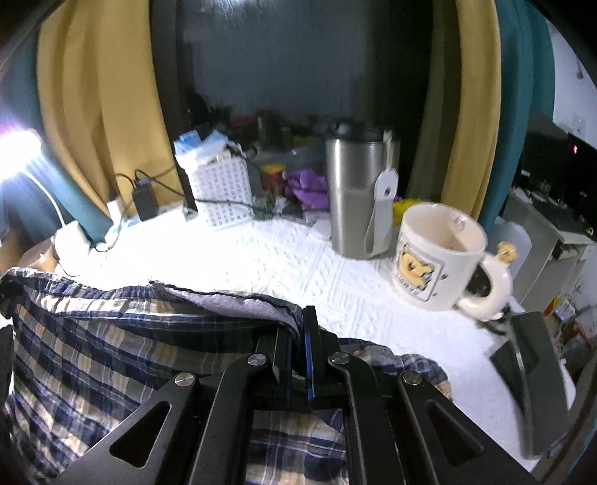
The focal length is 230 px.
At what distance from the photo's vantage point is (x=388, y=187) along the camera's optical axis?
210 millimetres

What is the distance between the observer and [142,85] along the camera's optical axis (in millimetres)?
238

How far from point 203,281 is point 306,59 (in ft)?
1.516

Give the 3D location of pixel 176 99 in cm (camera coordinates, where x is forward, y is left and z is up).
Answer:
(29.8, 20.6, 27.7)

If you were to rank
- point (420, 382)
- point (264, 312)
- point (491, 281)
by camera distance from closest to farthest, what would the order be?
point (420, 382)
point (264, 312)
point (491, 281)

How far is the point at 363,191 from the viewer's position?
8.85 inches

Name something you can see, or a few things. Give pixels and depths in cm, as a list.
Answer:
- cartoon-print mug (436,257): 18.0 cm
- white woven basket (219,193): 33.8 cm
- steel tumbler (354,193): 23.2 cm

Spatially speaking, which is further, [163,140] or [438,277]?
[163,140]

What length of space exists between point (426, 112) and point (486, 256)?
44.2 centimetres

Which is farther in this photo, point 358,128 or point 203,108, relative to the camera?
point 203,108

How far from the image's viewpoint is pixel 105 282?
28.9 cm

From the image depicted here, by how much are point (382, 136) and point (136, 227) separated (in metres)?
0.436

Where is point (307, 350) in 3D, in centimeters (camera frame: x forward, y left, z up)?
(8.5, -0.5, -3.6)

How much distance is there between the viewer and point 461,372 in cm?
15.5

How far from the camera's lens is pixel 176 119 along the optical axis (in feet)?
1.051

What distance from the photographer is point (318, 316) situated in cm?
22.9

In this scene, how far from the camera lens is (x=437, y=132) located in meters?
0.416
